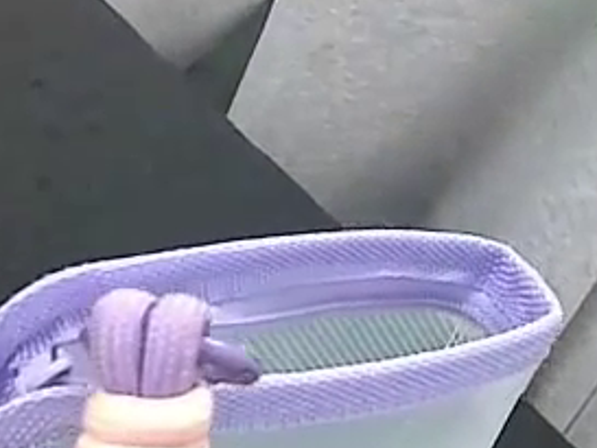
Prompt: I want to know how far the spot at [256, 269] is from the camera. Answer in centimeters. No need to be exact.
Response: 18 cm

Prompt: Estimate the camera's range to the spot at [29, 167]. Answer in centimeters. No need to be exact.
Response: 44 cm

Prompt: Determine whether the spot at [176, 132] is positioned at a distance of less than 67 cm from the camera.
Response: yes

Prompt: Distance of the spot at [429, 199] from the lens (centimeters)? No need to be exact.
Response: 57 cm

Prompt: How far apart, point to point, are the spot at [176, 132] and the spot at [340, 88] (centimeters)? No need to be exact.
Response: 10 cm

